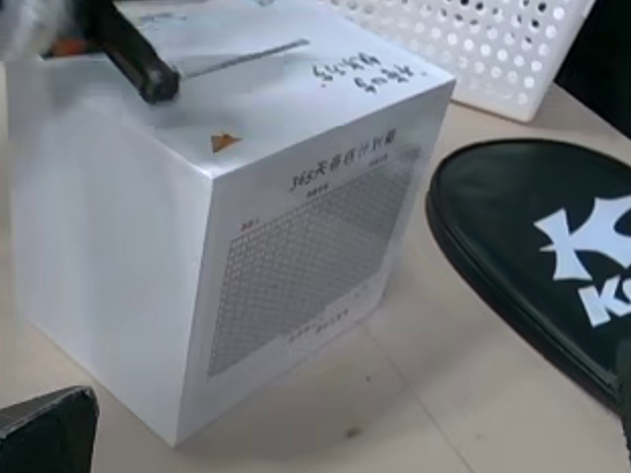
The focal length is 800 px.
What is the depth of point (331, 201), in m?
0.340
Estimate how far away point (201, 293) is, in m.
0.303
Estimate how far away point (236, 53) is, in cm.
33.9
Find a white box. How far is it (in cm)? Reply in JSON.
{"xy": [226, 240], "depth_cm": 29.4}
